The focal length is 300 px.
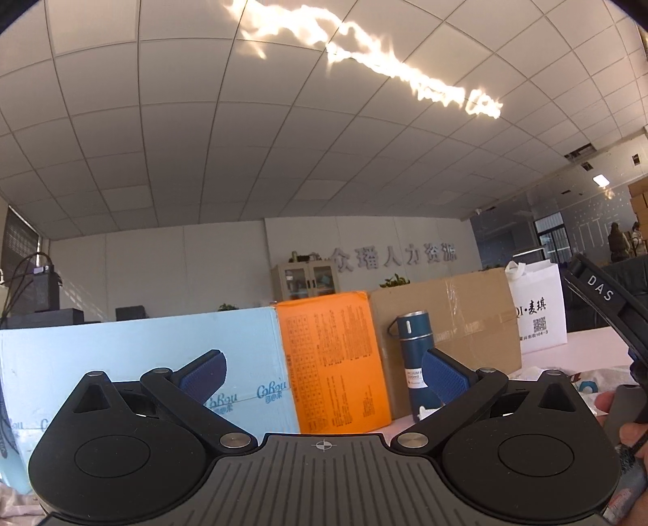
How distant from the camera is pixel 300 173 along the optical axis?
10.695 feet

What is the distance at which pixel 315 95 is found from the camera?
2.034 metres

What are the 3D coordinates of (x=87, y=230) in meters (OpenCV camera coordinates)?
(-3.221, -0.658, 3.124)

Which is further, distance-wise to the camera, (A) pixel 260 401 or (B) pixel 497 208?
(B) pixel 497 208

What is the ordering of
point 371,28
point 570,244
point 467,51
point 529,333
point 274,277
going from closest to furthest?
1. point 529,333
2. point 371,28
3. point 467,51
4. point 274,277
5. point 570,244

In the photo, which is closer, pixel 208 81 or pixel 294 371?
pixel 294 371

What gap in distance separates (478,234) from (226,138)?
213.09 inches

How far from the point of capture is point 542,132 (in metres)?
2.691

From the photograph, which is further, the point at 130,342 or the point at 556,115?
the point at 556,115

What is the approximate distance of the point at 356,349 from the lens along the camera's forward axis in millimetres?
571

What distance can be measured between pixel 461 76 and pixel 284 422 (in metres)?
2.662

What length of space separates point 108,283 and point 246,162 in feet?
8.094

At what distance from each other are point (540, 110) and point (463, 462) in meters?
3.707

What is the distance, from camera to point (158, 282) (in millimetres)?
3573

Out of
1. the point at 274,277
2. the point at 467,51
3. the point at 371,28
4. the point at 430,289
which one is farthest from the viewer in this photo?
the point at 274,277

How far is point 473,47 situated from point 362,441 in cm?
255.1

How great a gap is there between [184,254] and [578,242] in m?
7.247

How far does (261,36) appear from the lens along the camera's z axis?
4.493ft

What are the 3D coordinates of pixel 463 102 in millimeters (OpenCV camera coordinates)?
(1285, -1641, 2255)

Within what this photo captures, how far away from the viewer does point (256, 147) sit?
2612 mm

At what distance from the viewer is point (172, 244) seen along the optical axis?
3.768 metres

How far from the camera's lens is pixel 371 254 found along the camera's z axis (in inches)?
191.50

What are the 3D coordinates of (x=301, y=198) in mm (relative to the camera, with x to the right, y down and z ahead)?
(-319, -1066, 3923)
